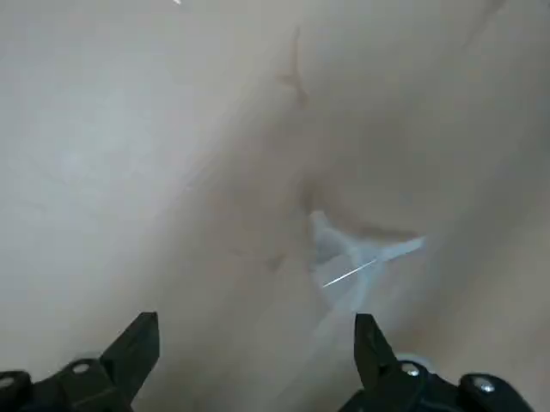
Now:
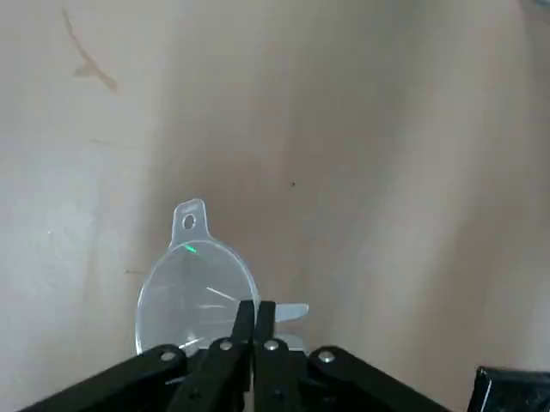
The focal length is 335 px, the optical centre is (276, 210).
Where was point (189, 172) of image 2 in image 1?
[338, 184]
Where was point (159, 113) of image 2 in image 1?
[338, 129]
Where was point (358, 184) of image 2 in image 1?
[463, 249]
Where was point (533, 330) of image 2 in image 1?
out of view
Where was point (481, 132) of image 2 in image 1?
out of view
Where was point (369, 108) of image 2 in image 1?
[503, 191]
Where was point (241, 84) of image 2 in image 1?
[412, 131]
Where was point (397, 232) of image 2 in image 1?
[474, 300]
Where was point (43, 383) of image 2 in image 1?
[155, 299]
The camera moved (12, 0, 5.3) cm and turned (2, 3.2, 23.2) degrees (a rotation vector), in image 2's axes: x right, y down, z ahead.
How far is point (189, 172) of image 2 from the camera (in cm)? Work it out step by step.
In image 1: (338, 184)
Lens distortion: small
Without the rotation = (338, 184) rotated by (-2, -3.2, -23.2) degrees = (306, 177)
Disparity in x = 306 - 189 = 117 px
Pixels from centre = 306 - 276 = 30 px
Depth = (focal length · move right - pixels from centre · move ahead) / disparity = (335 · 12 - 30 · 5.3) / 117 = (4020 - 159) / 117 = 3861 / 117 = 33.0 cm
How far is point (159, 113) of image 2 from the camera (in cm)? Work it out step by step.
In image 1: (338, 129)
Lens distortion: small
Without the rotation = (338, 129) rotated by (-2, -3.2, -23.2) degrees = (285, 128)
Disparity in x = 285 - 159 = 126 px
Pixels from centre = 285 - 276 = 9 px
Depth = (focal length · move right - pixels from centre · move ahead) / disparity = (335 · 12 - 9 · 5.3) / 126 = (4020 - 47.7) / 126 = 3972.3 / 126 = 31.5 cm
